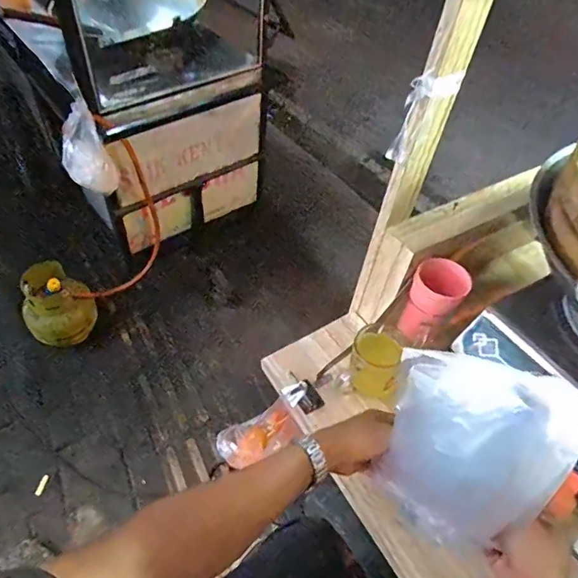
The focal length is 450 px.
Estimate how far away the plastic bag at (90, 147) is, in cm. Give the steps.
Edge pixels: (70, 104), (112, 193)
Actual size ≈ 25.5 cm
Apparent size = √((112 - 70)² + (193 - 104)²) = 98 px
Distance = focal length × actual size / apparent size = 450 × 25.5 / 98 = 117.1 cm
